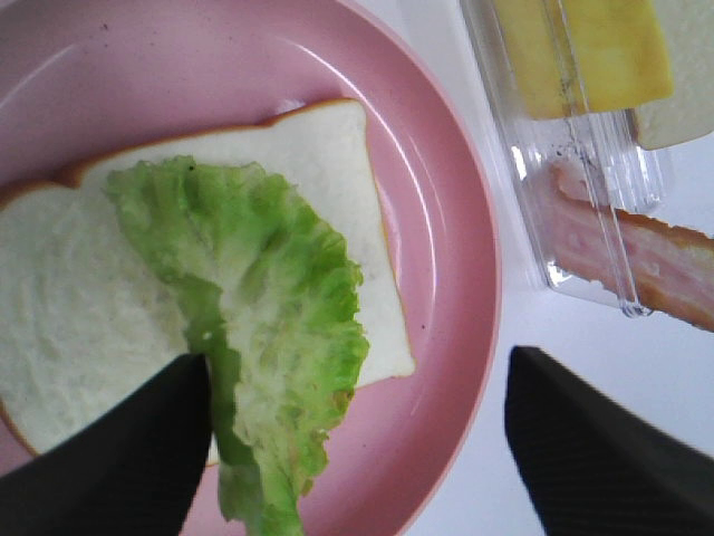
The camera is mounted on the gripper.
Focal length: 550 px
Where's the pink plate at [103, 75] relative to you, gripper frame, all three ways in cm? Return JSON. Positive means right and up and forward.
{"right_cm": -7.4, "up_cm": 6.0, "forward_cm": 7.3}
How far is the bread slice at [93, 323] beyond where the jaws currently end, along the gripper axis in cm? Return JSON.
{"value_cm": 3.3}
To grab the bread slice at [93, 323], do I steer left or right? Return JSON.
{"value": "left"}
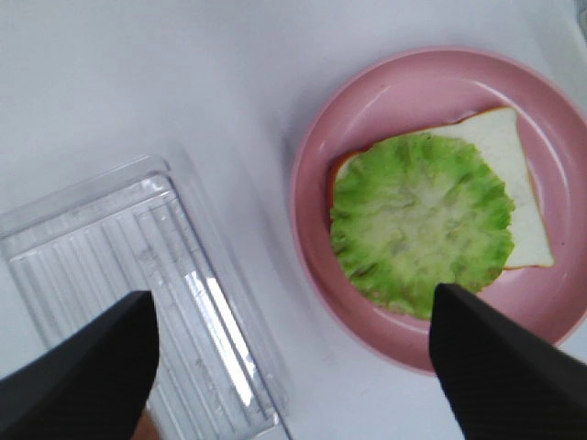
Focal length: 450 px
Where's the pink plate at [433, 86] relative to you, gripper frame, all three ways in cm? Return JSON. Use signs: + is right and up and forward.
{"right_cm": 9.8, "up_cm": 3.5, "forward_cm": 21.0}
